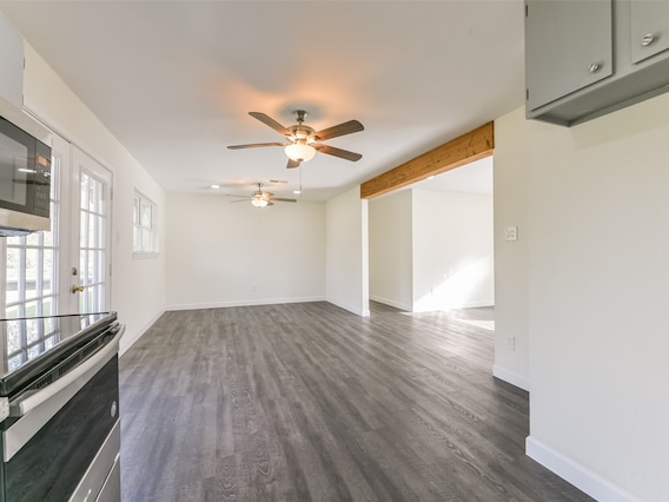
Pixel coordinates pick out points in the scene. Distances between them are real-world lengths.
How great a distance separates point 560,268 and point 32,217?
7.78 feet

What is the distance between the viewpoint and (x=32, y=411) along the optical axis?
736 millimetres

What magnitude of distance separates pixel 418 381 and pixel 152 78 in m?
3.27

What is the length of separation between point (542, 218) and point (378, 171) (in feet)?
11.2

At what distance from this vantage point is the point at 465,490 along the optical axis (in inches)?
64.4

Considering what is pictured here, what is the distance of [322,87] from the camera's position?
238cm

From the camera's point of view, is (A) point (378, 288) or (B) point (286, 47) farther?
(A) point (378, 288)

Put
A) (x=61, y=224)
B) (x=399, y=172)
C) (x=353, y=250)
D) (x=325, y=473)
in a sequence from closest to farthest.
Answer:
(x=325, y=473) → (x=61, y=224) → (x=399, y=172) → (x=353, y=250)

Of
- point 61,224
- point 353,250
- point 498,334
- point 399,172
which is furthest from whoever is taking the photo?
point 353,250

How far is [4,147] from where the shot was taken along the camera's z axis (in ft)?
3.25

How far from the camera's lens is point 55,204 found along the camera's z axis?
7.64 feet

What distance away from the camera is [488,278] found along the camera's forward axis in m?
7.28

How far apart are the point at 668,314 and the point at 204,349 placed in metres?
4.20

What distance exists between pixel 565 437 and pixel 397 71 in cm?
241

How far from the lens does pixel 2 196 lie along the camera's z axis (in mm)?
978

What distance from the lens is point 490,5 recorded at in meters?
1.61

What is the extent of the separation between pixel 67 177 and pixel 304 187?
4064mm

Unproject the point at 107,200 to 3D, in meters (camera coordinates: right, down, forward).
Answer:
(-2.35, -0.52, 3.34)

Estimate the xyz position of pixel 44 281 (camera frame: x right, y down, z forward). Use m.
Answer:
(-1.98, 0.20, 2.20)

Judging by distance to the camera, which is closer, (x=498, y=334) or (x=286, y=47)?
(x=286, y=47)

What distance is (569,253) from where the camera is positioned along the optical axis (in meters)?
1.71

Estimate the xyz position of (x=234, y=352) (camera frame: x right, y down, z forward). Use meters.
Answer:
(-1.21, 1.24, 3.92)

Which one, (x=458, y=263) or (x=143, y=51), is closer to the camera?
(x=143, y=51)
